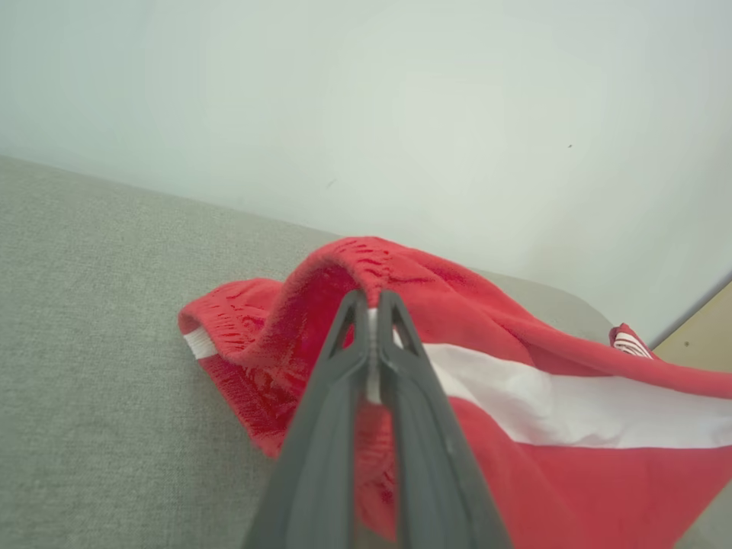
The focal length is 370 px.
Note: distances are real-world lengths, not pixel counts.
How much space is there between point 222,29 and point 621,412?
524 millimetres

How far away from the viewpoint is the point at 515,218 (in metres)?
0.733

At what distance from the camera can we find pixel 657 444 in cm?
18.5

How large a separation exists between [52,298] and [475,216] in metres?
0.642

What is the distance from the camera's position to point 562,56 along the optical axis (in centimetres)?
56.5

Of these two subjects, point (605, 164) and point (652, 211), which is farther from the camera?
point (652, 211)

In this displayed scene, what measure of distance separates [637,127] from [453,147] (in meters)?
0.371

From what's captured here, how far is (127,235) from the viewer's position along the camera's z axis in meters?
0.273

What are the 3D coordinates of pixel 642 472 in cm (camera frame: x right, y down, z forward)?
(14.3, 10.2, 18.4)

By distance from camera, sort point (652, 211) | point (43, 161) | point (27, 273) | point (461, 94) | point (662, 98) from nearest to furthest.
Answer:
point (27, 273)
point (43, 161)
point (461, 94)
point (662, 98)
point (652, 211)

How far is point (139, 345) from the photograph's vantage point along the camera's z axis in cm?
20.3

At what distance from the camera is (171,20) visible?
41.1 cm

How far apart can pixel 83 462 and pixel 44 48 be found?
46.7cm

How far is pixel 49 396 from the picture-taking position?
162mm

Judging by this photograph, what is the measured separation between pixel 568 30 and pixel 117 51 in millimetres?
600

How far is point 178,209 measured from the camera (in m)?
0.337

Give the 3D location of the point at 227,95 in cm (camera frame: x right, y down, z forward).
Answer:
(-17.5, -22.7, 47.1)

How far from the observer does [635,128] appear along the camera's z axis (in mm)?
682

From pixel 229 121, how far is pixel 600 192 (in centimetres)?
70.7

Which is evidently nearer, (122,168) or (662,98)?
(122,168)

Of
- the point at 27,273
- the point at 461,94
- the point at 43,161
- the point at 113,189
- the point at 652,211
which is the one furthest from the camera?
the point at 652,211

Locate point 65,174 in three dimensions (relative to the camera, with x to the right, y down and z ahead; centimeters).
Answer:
(-26.0, -8.7, 31.0)

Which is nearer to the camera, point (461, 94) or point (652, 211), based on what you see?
point (461, 94)
